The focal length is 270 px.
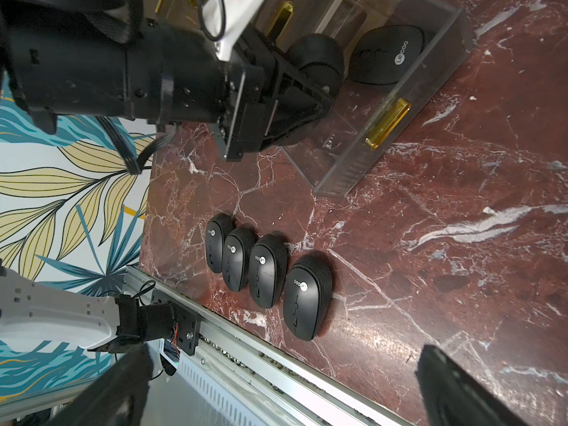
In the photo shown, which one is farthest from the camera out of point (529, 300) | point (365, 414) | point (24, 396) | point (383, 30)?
point (24, 396)

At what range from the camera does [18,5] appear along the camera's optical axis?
0.407 ft

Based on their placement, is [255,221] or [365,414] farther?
[255,221]

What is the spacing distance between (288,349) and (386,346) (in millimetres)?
141

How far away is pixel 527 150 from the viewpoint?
231mm

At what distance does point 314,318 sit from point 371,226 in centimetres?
12.3

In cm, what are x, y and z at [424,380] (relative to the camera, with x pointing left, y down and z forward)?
(-4.7, 5.2, 9.4)

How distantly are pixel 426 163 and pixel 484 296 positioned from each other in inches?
4.93

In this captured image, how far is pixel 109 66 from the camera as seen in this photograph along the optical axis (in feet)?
0.48

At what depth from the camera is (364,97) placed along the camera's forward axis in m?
0.34

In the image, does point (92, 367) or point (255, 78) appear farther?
point (92, 367)

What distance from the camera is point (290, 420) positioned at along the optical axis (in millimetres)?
361

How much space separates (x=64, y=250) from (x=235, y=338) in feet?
1.76

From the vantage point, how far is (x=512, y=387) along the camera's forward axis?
0.23 metres

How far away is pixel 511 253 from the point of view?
0.23 meters

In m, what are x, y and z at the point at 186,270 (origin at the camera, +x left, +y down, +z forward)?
(0.204, 0.112, 0.578)

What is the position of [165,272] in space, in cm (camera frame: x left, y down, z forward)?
(27.6, 12.8, 64.0)

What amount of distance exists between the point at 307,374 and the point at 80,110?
1.148ft

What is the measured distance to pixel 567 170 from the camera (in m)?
0.21

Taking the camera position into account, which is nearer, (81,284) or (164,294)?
(164,294)

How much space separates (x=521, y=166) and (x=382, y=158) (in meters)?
0.12

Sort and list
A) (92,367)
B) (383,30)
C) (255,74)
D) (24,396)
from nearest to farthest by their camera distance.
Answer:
(255,74) → (383,30) → (24,396) → (92,367)

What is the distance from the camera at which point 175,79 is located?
0.533ft
